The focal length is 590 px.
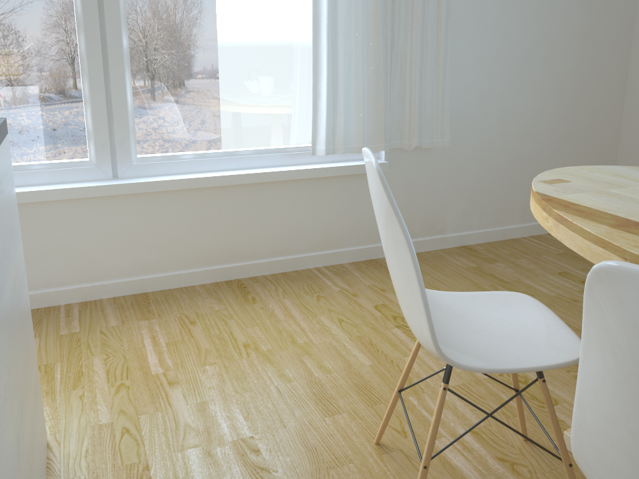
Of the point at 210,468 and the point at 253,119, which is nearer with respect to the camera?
the point at 210,468

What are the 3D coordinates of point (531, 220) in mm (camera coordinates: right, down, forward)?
(1302, -121, 3670)

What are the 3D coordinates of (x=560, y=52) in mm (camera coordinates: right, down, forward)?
(1394, -1083, 3397)

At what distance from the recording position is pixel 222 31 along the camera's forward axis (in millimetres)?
2712

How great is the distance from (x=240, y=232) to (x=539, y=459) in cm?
171

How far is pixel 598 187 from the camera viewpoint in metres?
1.74

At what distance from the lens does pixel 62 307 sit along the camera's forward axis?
2668 millimetres

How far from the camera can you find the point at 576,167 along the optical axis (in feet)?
6.67

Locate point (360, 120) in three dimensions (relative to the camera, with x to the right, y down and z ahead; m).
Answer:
(0.20, -0.58, 2.88)

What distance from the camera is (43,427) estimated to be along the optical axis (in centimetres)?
171

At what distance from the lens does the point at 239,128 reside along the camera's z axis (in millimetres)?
2877

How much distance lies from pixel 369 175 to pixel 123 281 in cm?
182

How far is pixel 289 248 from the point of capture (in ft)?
10.1

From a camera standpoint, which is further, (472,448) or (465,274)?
(465,274)

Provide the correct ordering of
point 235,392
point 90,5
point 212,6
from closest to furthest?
point 235,392, point 90,5, point 212,6

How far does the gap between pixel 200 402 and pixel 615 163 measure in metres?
3.12

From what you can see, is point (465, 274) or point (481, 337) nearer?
point (481, 337)

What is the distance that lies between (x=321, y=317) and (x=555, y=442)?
1073mm

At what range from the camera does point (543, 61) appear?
11.0 feet

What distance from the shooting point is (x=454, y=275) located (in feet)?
10.0

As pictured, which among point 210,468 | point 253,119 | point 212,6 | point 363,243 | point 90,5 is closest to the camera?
point 210,468

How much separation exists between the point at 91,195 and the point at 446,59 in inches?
73.8

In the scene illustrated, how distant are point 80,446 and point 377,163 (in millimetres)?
1236
